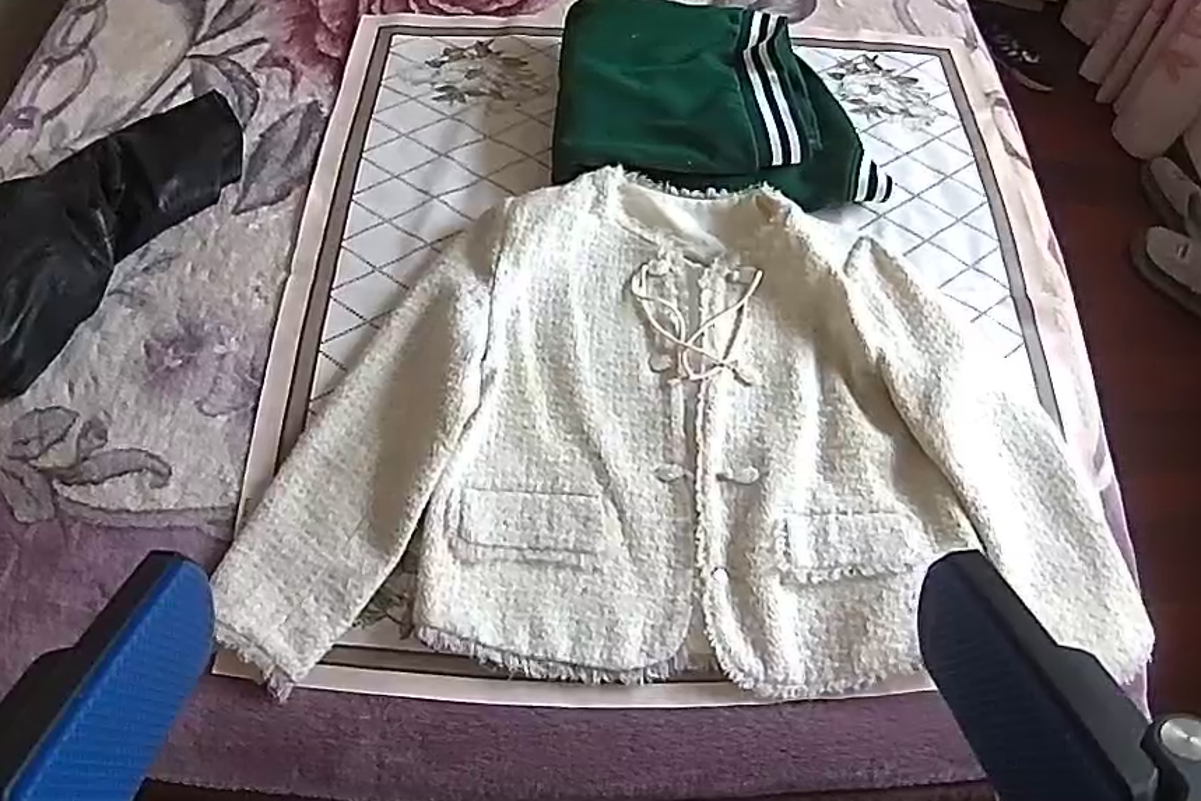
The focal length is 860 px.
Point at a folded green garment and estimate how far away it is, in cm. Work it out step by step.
Position in the image: (682, 112)
Endpoints: (558, 85), (848, 115)
Apparent span = sqrt((848 - 558)^2 + (115 - 85)^2) = 292 px
Actual span ≈ 34.4 cm
Depth = focal length * actual span / apparent span = 860 * 34.4 / 292 = 101.3 cm
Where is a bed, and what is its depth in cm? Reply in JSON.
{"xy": [25, 573], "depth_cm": 73.5}
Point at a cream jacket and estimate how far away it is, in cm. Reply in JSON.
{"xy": [669, 420], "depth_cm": 82.4}
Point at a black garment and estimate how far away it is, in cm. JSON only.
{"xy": [81, 252], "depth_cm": 84.7}
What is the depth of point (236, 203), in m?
0.971
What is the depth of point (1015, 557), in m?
0.721
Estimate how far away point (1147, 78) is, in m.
1.483
